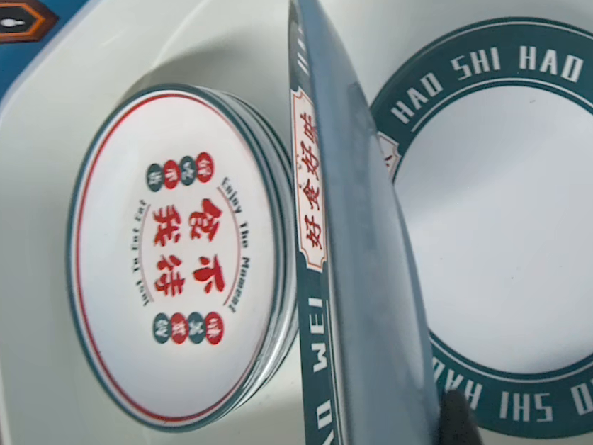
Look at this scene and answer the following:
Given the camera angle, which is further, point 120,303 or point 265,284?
point 120,303

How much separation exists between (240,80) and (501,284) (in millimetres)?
219

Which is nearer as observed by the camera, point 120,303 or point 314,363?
point 314,363

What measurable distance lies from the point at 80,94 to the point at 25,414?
0.195m

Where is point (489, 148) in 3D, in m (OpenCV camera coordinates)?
(0.097, -0.034, 0.225)

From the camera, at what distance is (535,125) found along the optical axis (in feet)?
0.680

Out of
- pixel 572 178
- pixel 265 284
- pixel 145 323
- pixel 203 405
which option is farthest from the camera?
pixel 145 323

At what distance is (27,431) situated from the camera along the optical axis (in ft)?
1.234

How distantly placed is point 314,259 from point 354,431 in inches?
5.36

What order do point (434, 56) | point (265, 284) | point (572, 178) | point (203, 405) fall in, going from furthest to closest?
point (203, 405)
point (265, 284)
point (434, 56)
point (572, 178)

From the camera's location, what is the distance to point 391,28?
0.268 m

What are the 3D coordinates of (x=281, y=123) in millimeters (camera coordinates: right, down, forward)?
(-8, -63, 325)

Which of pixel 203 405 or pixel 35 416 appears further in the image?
pixel 35 416

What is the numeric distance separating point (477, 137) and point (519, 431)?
13.1 centimetres

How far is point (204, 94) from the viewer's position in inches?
12.07

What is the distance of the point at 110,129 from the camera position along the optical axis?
0.369 m

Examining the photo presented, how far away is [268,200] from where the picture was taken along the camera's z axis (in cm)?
27.5

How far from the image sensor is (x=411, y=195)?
25.6 centimetres

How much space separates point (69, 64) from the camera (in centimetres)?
33.7

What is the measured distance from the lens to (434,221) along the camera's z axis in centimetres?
24.8

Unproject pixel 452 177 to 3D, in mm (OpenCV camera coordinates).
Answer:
(82, -22, 240)

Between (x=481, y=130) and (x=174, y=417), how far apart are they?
0.247 meters

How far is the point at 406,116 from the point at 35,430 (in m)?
0.304
